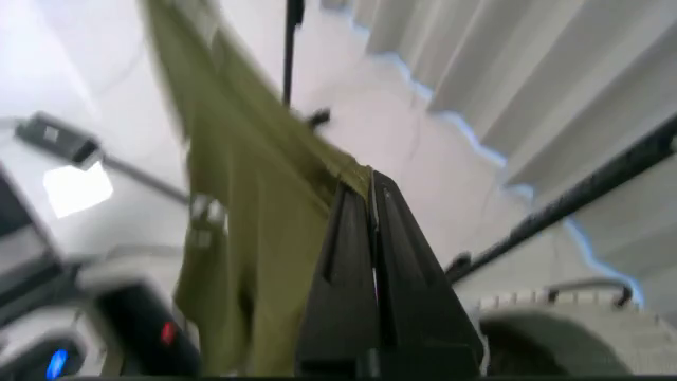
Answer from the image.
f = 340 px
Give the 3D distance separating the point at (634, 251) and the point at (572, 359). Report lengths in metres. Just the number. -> 0.510
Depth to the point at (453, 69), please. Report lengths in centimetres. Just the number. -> 127.3
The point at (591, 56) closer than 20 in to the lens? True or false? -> false
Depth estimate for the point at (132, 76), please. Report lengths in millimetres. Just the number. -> 1276
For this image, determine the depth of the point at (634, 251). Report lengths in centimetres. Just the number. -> 106.6
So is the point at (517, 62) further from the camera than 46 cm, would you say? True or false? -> true
